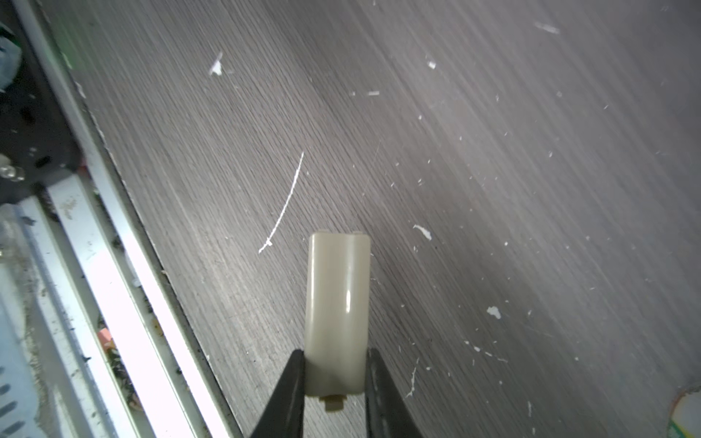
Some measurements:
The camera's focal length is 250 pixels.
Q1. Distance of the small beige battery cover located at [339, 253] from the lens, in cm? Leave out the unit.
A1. 9.1

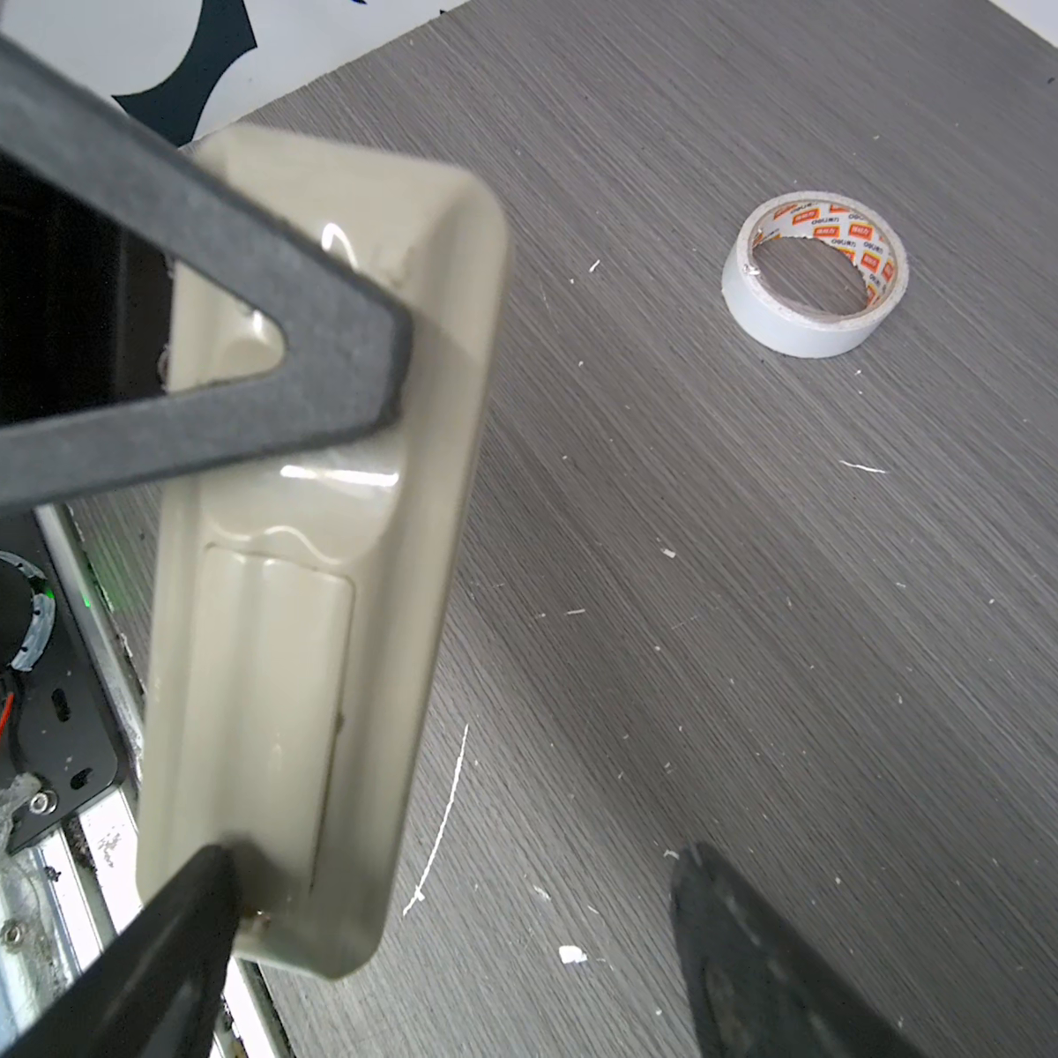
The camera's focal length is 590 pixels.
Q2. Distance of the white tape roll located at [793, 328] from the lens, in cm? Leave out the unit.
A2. 32.7

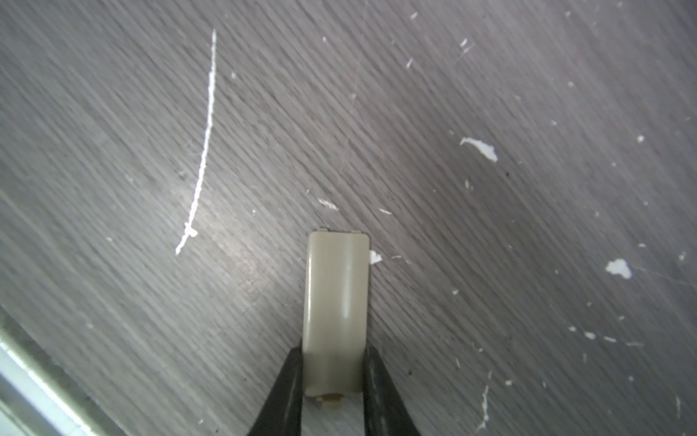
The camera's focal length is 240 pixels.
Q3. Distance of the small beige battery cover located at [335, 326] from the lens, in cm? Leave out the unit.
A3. 8.9

